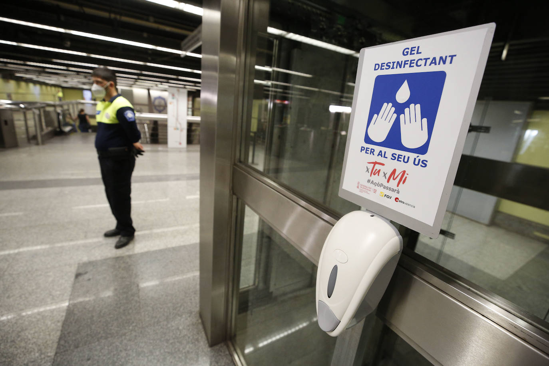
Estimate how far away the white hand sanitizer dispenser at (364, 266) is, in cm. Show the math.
Opposite edges: (377, 215), (329, 335)
Real span ~ 24.2 cm
Apparent span = sqrt((377 - 329)**2 + (335 - 215)**2) = 129 px
Focal length ~ 250 px
Distance from the camera = focal length * real span / apparent span = 250 * 24.2 / 129 = 46.9 cm
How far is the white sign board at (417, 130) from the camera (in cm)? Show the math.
Opposite edges: (492, 22), (433, 238)
Real span ~ 36.7 cm
Apparent span = sqrt((492 - 433)**2 + (238 - 22)**2) = 224 px
Distance from the camera = focal length * real span / apparent span = 250 * 36.7 / 224 = 41.0 cm
